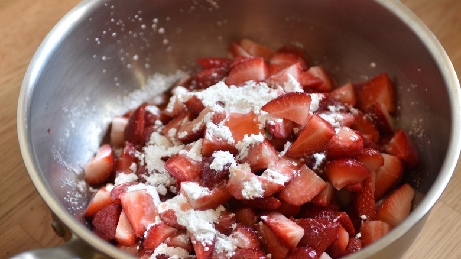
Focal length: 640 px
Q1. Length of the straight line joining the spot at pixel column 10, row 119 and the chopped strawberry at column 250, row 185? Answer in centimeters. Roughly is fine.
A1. 14 cm

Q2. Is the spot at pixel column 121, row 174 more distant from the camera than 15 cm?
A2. yes

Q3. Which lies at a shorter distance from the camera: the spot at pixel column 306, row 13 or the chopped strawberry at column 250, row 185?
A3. the chopped strawberry at column 250, row 185

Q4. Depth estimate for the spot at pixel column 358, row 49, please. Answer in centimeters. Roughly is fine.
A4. 35 cm

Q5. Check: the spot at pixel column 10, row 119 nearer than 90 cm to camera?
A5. yes

